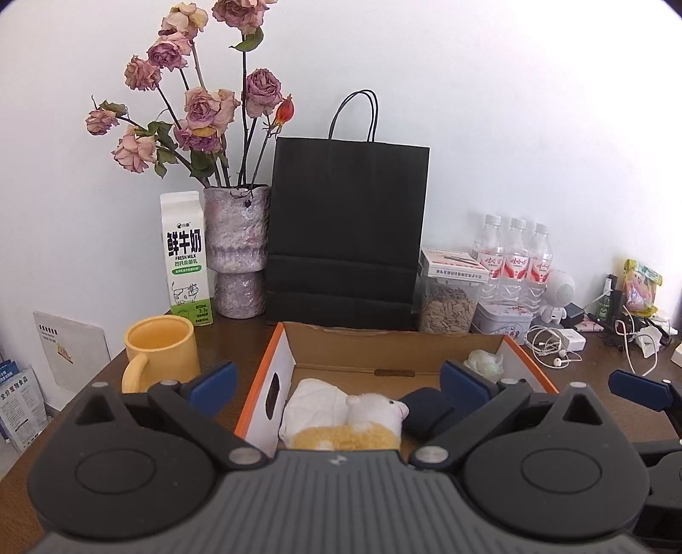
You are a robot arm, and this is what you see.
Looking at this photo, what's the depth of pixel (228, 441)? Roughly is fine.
The camera is 6 cm from pixel (228, 441).
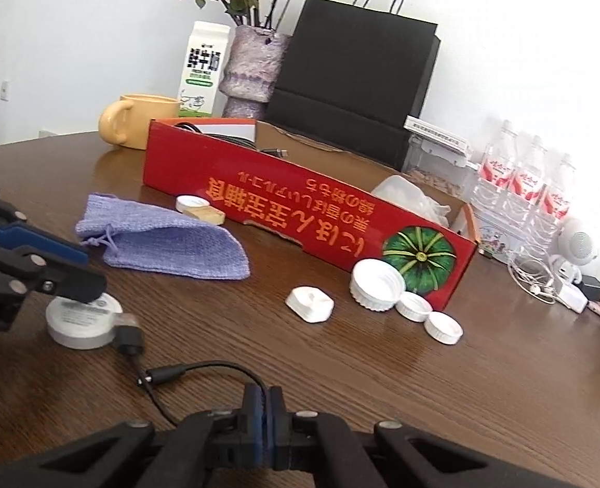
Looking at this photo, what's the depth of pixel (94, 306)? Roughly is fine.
The camera is 18 cm from pixel (94, 306).
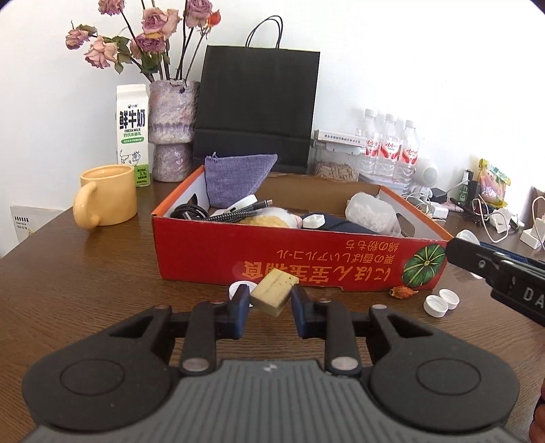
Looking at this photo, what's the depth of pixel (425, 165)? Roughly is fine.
The camera is 60 cm from pixel (425, 165).
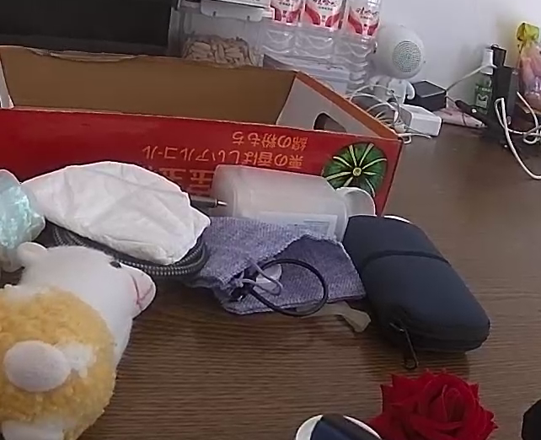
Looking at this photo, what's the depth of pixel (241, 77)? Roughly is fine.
The camera is 67 cm from pixel (241, 77).
